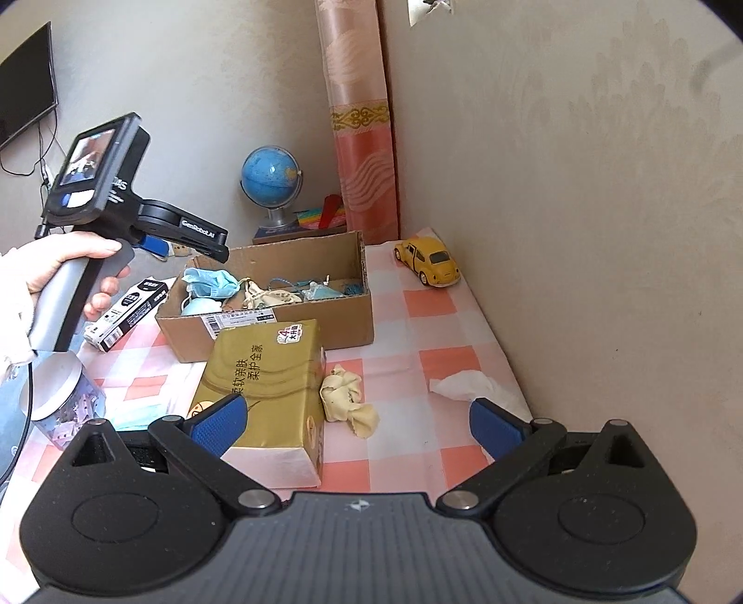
Question: If the yellow toy car is struck on the side facing away from the blue mask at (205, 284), which way does it get knocked from the camera's view, right or left?
Answer: Left.

Question: From the camera's view, is it untrue that the blue mask is not to the right of the yellow toy car?
Answer: No.

